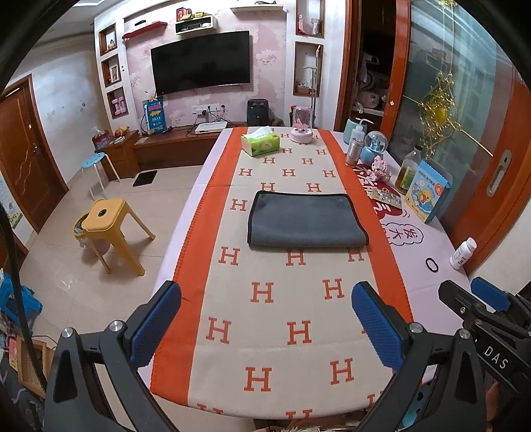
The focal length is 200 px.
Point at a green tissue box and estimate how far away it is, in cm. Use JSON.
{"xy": [261, 144], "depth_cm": 75.7}
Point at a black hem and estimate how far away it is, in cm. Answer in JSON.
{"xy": [301, 194], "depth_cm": 59.1}
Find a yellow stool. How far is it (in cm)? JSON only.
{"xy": [110, 226], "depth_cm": 94.0}
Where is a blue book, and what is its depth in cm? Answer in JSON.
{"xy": [428, 191], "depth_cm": 49.5}
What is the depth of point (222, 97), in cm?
193.6
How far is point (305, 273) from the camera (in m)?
0.430
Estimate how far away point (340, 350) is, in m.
0.310
